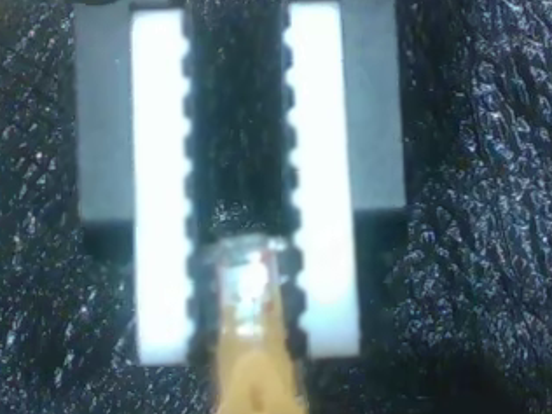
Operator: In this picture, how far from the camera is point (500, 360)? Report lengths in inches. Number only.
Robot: 16.3
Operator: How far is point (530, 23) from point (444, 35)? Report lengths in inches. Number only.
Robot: 1.4
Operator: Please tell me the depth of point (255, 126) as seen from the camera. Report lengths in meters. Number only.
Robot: 0.462
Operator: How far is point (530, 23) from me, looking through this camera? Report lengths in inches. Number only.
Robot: 17.9
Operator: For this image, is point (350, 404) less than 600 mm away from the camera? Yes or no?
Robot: yes
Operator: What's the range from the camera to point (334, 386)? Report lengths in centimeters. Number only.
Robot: 42.4
